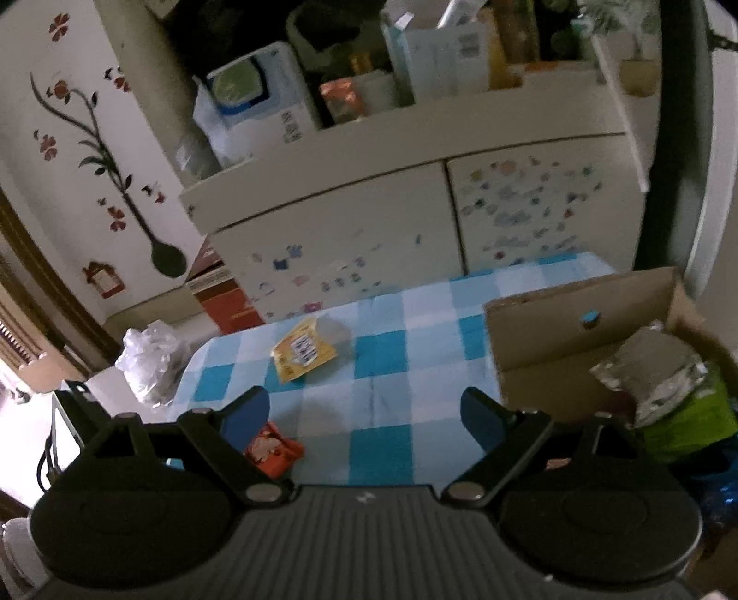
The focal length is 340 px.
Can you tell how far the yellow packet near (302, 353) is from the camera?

36.1 centimeters

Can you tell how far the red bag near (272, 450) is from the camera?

27.0 centimeters

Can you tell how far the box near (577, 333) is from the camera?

24.5 centimeters

